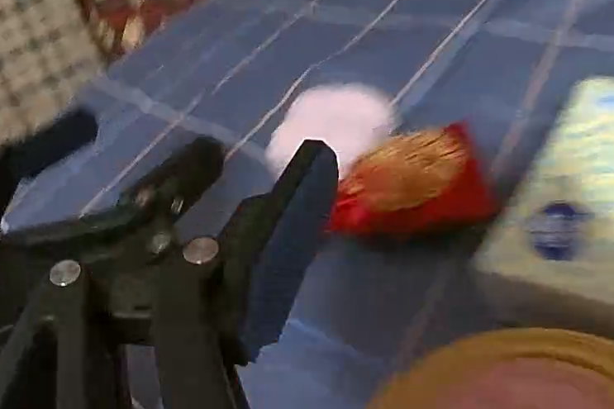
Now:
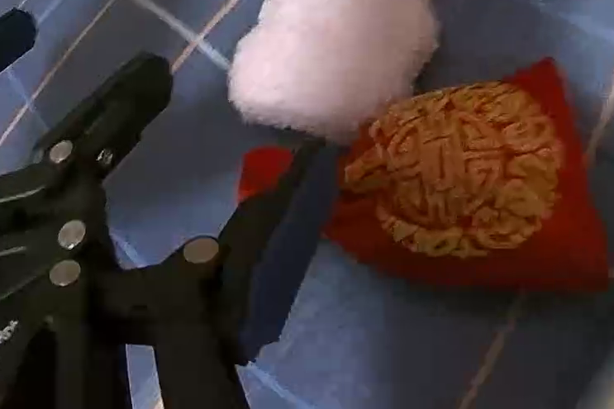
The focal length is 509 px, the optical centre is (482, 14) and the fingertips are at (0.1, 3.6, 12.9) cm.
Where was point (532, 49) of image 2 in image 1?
[454, 121]
